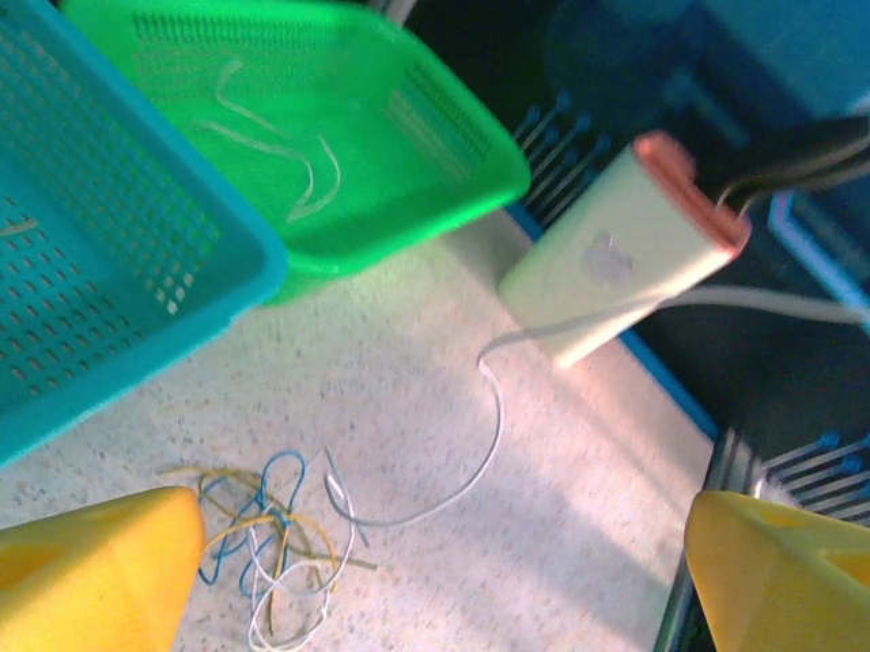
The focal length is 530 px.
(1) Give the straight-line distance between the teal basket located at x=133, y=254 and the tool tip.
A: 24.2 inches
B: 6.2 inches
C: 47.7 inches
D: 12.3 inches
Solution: D
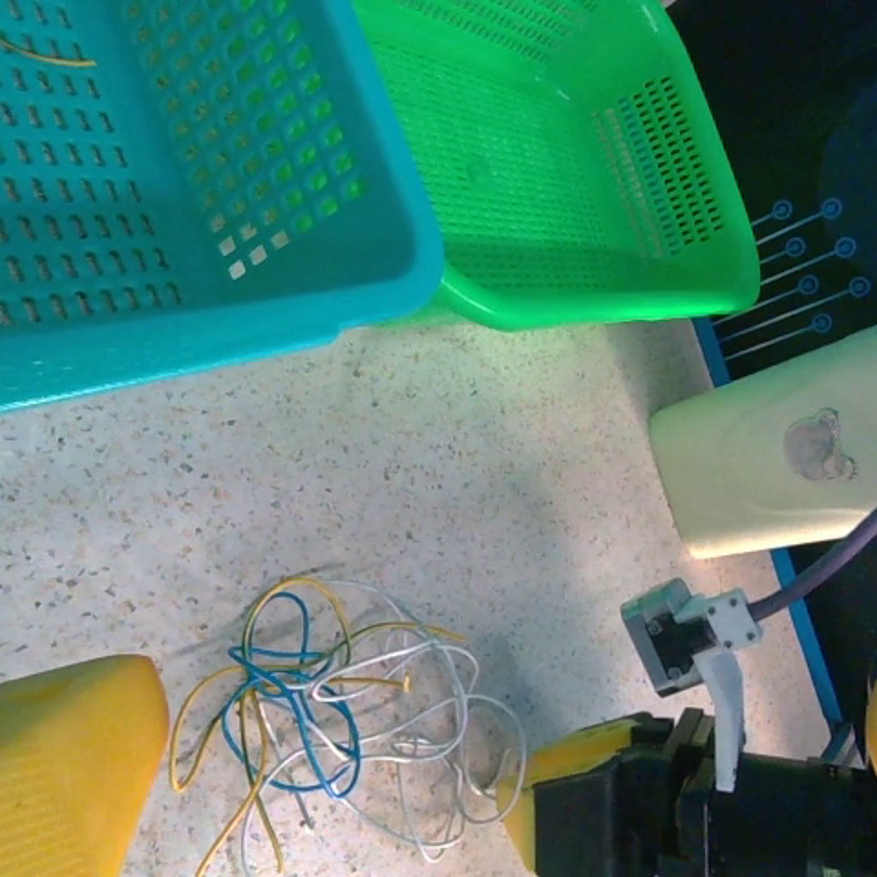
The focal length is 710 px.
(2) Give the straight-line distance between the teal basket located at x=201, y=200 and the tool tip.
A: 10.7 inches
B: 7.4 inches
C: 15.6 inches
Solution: A
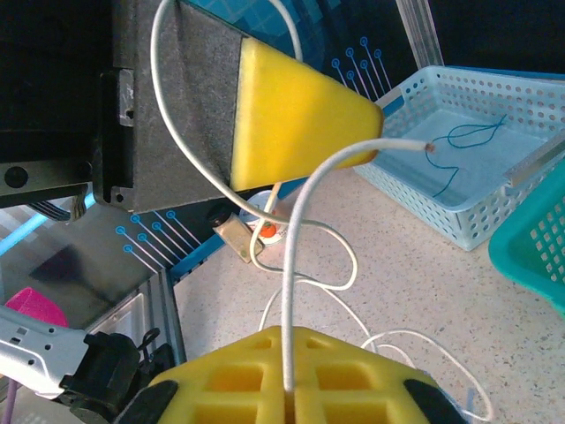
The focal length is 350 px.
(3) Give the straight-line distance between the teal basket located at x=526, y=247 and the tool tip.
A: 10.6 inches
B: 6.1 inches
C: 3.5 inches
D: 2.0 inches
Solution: A
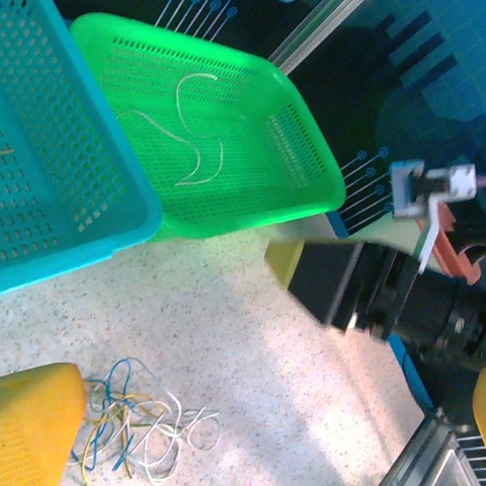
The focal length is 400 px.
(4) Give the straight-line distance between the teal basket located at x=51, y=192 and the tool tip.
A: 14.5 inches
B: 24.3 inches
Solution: A
